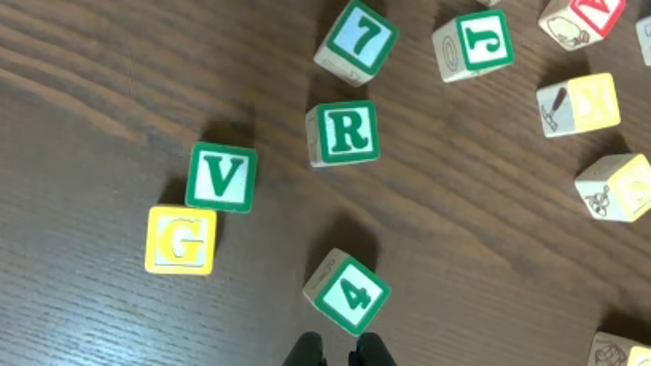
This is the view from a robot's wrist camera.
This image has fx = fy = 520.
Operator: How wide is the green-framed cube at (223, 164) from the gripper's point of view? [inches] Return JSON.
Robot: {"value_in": 1.2}
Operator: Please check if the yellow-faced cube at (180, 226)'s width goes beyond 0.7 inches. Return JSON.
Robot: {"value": true}
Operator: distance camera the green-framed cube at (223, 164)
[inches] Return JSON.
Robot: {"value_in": 9.5}
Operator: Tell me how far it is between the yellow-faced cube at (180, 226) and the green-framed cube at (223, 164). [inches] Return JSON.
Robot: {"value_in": 1.4}
